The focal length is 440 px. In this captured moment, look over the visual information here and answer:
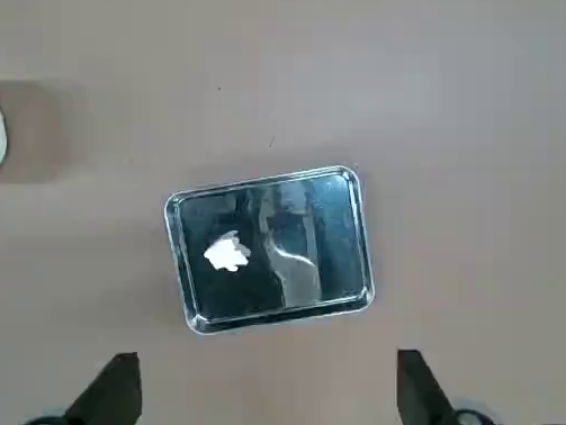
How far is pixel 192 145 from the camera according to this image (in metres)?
0.59

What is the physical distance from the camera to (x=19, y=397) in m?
0.66

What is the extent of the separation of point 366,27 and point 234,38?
0.571 feet

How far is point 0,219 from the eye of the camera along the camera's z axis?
61.6cm

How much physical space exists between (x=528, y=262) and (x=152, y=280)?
53.0cm

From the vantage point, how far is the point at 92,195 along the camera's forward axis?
23.89 inches

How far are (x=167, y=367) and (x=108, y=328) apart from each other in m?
0.10

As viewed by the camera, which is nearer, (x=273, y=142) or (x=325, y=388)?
(x=273, y=142)

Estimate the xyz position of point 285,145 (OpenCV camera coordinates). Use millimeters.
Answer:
(3, -91, 589)

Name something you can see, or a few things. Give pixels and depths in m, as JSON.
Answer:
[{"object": "tray", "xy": [270, 247], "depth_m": 0.605}]

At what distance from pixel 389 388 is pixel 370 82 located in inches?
17.21

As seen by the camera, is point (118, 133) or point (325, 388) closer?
point (118, 133)

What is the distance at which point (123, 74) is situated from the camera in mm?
581

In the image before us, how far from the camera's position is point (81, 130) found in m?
0.59

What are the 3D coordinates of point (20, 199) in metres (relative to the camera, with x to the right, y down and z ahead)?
(-0.363, -0.018, 0.611)

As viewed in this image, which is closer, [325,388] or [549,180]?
[549,180]

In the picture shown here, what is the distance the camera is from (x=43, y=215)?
0.61m

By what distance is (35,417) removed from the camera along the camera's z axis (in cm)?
65.8
